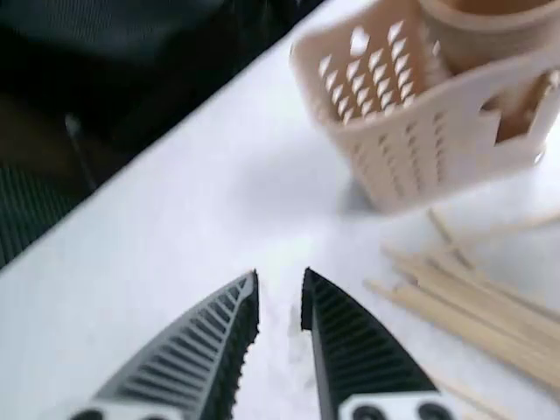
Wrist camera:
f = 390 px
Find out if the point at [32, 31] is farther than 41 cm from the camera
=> yes
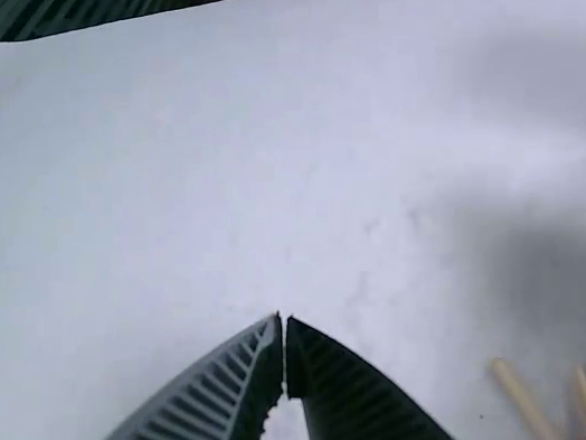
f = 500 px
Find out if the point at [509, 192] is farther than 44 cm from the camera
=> no
